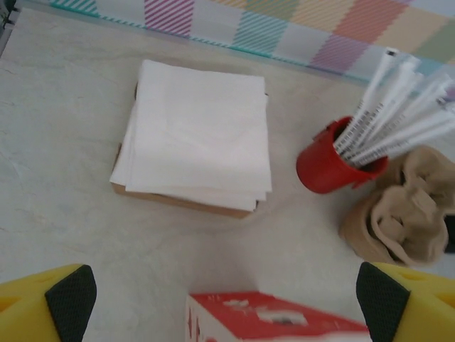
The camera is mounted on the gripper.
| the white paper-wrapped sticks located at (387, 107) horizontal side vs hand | Right |
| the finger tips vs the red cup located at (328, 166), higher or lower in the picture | Lower |
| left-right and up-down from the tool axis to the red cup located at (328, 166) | 6.3 in to the right, 4.1 in down |
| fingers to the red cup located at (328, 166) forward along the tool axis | 12.4 in |
